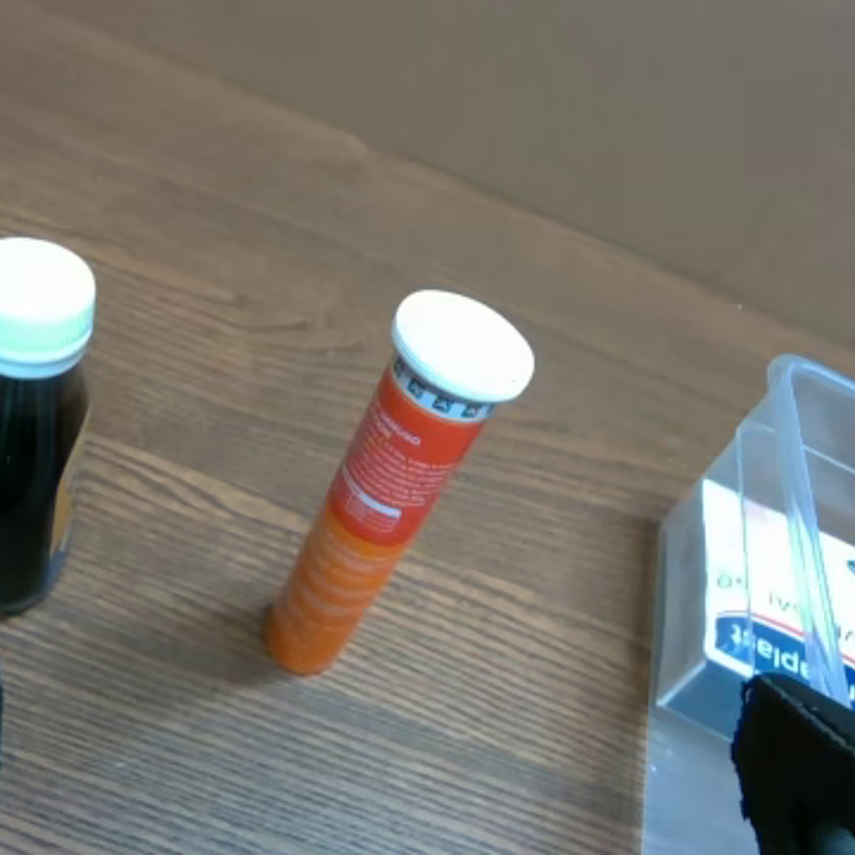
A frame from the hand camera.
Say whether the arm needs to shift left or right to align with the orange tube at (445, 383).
right
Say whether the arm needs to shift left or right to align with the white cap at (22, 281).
left
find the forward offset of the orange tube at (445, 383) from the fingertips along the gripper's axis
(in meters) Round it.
0.08 meters
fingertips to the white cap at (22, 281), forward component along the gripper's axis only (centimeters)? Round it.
10 centimeters
